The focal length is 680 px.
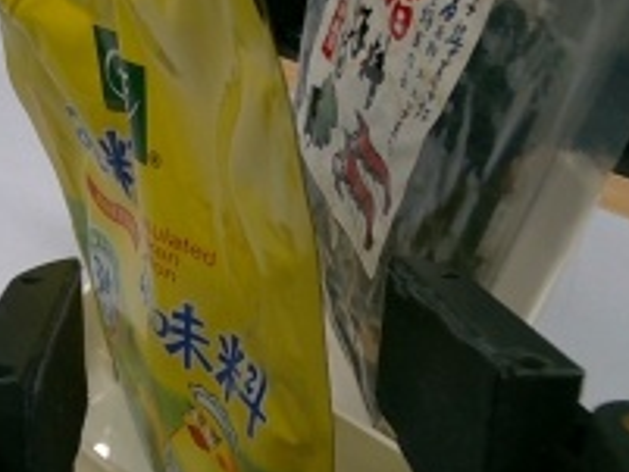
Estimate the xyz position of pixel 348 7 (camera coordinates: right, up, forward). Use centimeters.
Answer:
(1.1, 7.9, 24.7)

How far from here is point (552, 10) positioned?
0.162 m

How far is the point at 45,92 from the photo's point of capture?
173mm

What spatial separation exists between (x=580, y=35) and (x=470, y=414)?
0.104 meters

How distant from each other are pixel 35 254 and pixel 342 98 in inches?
7.32

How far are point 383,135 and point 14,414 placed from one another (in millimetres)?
166

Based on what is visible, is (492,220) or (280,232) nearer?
(280,232)

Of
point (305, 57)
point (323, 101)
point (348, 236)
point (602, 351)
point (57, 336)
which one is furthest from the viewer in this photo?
point (602, 351)

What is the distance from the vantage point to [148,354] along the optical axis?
15.8cm

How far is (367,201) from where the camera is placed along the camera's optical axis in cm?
22.3

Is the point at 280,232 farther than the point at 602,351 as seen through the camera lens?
No

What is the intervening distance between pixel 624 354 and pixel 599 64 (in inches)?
8.90

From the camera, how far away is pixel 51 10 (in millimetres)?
142

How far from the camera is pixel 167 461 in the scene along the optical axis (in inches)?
7.09

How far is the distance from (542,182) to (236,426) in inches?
3.54

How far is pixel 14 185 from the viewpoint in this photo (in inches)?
14.65

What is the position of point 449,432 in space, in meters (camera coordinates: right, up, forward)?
(0.016, -0.024, 0.087)

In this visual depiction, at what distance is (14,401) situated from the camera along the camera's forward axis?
0.065 metres

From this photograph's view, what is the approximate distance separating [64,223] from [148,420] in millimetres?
203

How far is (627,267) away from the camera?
39.3 cm

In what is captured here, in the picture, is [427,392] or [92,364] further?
[92,364]

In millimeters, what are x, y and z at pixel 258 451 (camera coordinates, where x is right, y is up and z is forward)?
(-11, -43, 136)

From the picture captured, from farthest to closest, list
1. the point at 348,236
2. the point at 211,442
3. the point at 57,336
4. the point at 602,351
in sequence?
the point at 602,351 → the point at 348,236 → the point at 211,442 → the point at 57,336
